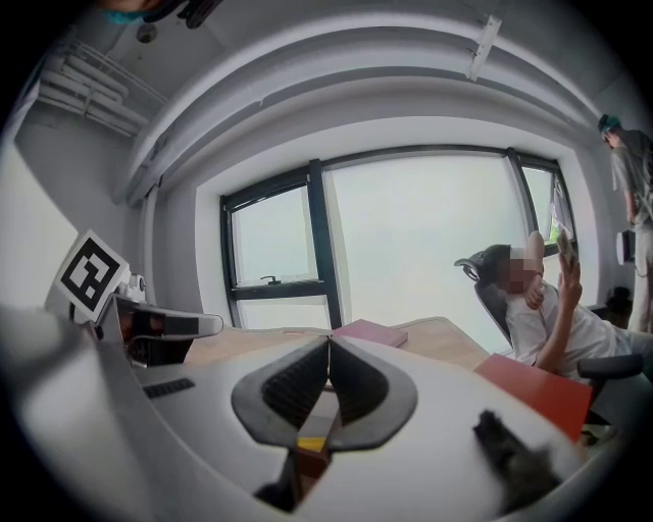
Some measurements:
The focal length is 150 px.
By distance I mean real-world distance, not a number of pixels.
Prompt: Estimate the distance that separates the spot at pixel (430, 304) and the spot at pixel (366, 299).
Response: About 17.7 inches

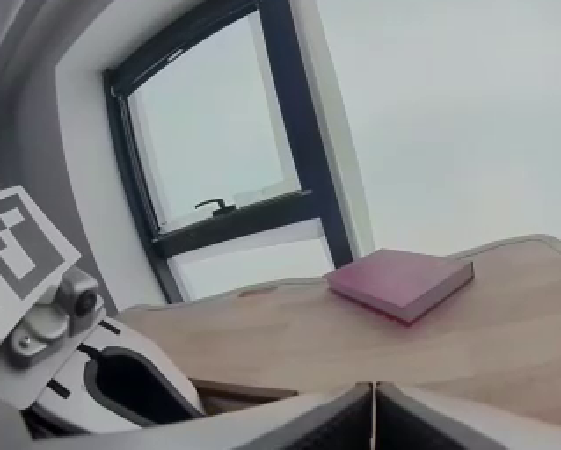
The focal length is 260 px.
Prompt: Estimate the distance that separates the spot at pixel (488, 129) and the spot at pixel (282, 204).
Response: About 30.4 inches

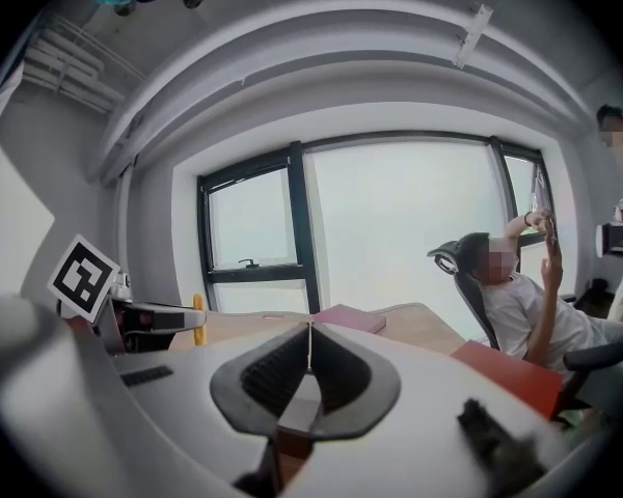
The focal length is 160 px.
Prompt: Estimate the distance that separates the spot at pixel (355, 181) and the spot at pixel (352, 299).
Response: About 32.9 inches

